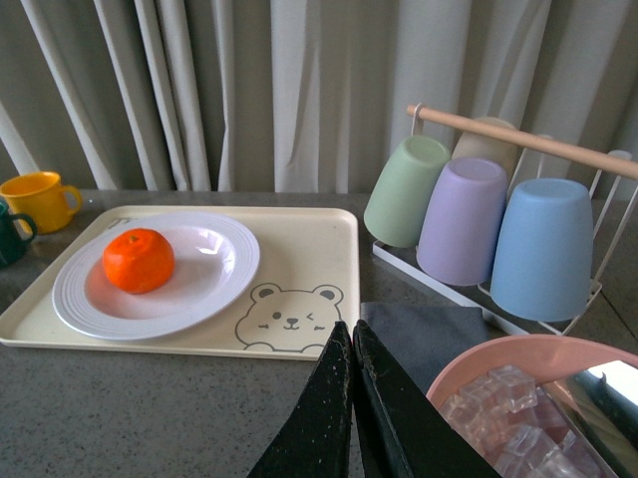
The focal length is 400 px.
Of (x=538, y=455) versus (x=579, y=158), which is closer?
(x=538, y=455)

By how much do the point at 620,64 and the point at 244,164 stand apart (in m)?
0.546

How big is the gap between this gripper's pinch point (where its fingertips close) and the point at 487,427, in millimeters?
204

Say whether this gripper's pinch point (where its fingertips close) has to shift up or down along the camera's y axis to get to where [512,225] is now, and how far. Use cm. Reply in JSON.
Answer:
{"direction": "up", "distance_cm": 3.7}

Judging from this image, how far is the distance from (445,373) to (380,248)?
26.5 centimetres

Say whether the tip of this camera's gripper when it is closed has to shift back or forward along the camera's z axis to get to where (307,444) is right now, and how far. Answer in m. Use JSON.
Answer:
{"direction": "back", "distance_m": 0.039}

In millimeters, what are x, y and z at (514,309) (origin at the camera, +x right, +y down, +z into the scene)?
(168, 56, 339)

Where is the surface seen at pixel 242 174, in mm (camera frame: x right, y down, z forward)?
(-127, -115, 659)

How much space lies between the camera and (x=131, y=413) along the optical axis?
0.330m

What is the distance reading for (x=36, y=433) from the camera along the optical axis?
12.50 inches

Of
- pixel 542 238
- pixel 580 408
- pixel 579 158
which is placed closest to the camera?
pixel 580 408

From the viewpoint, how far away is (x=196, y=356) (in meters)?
0.380

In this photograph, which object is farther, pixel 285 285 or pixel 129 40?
pixel 129 40

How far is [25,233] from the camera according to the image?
54.5 centimetres

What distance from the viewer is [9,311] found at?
0.419m

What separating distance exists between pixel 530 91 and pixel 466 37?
13.4 cm

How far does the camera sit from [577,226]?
11.72 inches

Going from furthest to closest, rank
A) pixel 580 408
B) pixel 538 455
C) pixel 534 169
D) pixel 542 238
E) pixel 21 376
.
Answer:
pixel 534 169 → pixel 21 376 → pixel 542 238 → pixel 580 408 → pixel 538 455

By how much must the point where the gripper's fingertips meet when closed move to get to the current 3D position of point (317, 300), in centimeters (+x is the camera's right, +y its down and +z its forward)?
(-1.0, 4.0, 33.9)

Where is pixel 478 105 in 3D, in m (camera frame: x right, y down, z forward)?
(0.218, -0.191, 0.543)

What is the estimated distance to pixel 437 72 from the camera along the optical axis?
19.97 inches

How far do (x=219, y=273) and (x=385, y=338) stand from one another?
214mm

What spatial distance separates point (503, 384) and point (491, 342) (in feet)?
0.091

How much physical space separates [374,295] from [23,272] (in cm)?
44.0

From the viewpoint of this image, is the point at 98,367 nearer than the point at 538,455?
No

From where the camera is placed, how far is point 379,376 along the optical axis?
0.077m

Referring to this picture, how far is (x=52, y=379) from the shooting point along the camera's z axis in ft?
1.181
